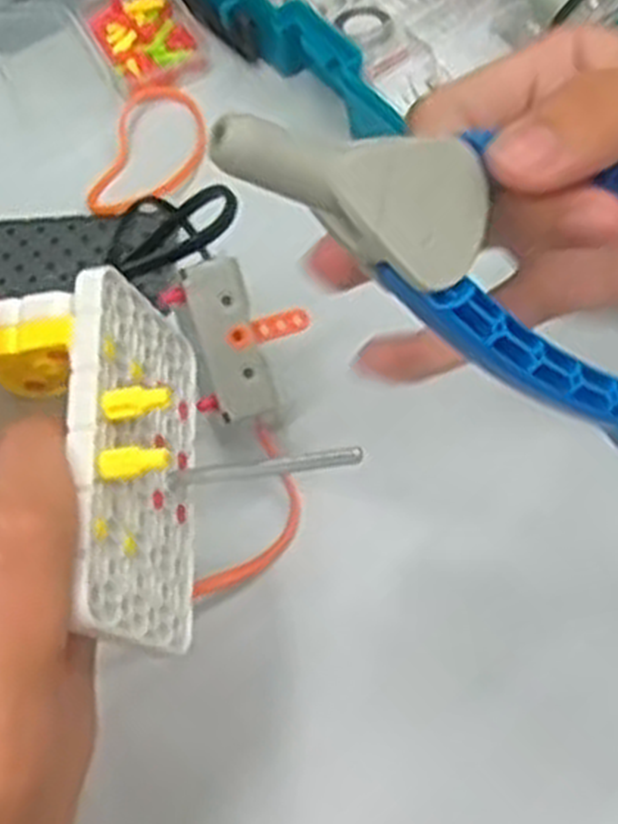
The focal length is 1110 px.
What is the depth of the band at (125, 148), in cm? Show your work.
Opposite edges: (168, 85), (115, 215)
Real size ≈ 6.0 cm
Apparent size = √((168 − 115)² + (215 − 85)²) = 140 px
Distance = focal length × real size / apparent size = 1110 × 6.0 / 140 = 47.6 cm
